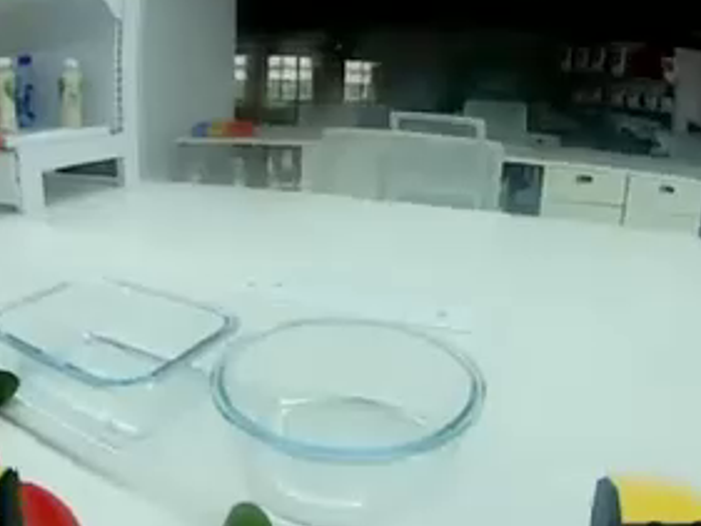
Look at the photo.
(1) How far away does the bowl @ (348, 390) sit from the point where this was shot?
Solution: 16.0 inches
(2) How far away does point (432, 76) sit from the point where this was shot?
Solution: 139.6 inches
(3) How far away does point (338, 83) sit from the point where this was shot?
Solution: 146.4 inches
(4) How far away does point (437, 230) sit from the point where this was shot?
Solution: 37.3 inches
